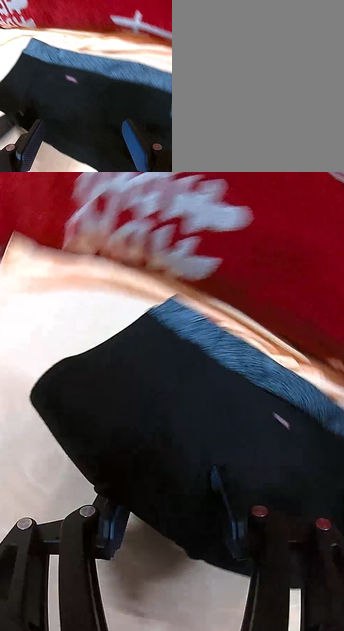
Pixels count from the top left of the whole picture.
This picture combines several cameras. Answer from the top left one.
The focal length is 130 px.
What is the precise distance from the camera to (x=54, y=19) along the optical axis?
24.2cm

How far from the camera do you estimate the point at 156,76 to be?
189 millimetres

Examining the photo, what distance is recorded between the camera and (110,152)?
197 mm

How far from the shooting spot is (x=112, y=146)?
0.198m

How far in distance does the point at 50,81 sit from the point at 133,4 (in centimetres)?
20.9

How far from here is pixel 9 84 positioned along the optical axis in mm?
288

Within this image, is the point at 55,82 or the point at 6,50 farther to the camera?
the point at 6,50

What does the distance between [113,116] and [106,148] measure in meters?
0.056

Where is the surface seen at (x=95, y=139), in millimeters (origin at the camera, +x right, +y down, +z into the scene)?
(17, 91, 210)

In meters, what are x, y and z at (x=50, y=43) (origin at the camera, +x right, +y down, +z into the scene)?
(-0.089, -0.106, 0.302)

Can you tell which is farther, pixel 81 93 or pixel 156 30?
pixel 81 93

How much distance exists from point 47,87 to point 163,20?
0.246 metres

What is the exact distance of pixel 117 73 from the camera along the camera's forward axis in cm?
22.1

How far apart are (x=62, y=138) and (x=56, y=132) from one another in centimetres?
1.7

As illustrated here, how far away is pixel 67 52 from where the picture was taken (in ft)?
0.805

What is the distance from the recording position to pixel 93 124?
218mm

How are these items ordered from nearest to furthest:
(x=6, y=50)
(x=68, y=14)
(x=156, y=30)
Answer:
(x=156, y=30)
(x=68, y=14)
(x=6, y=50)
